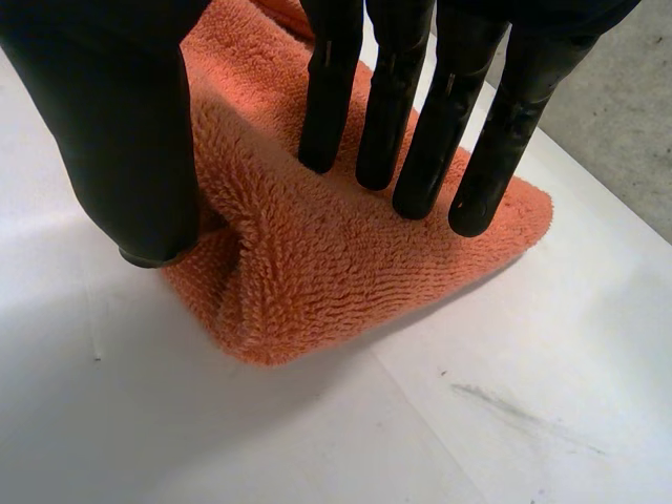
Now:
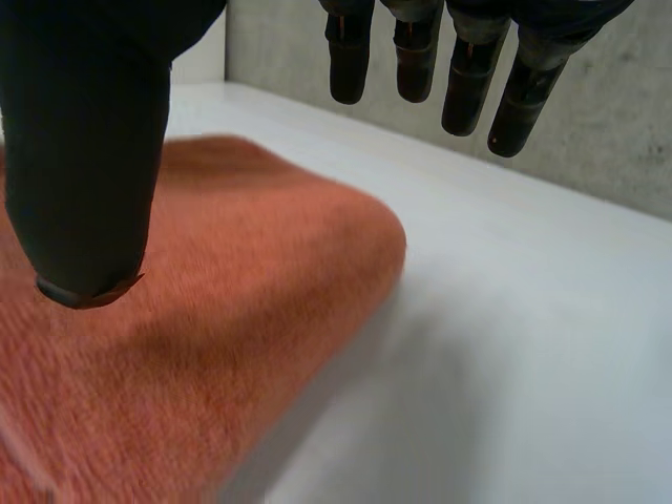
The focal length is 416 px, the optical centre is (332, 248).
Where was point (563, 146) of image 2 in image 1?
[592, 116]
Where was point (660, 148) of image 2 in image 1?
out of view
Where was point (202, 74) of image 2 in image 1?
out of view
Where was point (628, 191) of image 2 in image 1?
[628, 183]
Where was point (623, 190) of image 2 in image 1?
[624, 181]
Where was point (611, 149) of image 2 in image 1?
[635, 137]
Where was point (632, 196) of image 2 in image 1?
[629, 190]
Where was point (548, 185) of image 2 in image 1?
[560, 149]
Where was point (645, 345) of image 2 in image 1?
[593, 295]
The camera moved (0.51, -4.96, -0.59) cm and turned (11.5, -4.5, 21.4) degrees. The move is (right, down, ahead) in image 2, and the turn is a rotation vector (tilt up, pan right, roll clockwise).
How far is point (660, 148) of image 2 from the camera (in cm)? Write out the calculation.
In image 1: out of view, so can't triangulate
Estimated depth ≈ 49.3 cm
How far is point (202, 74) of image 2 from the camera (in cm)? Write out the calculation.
In image 1: out of view, so can't triangulate
Estimated depth ≈ 83.4 cm
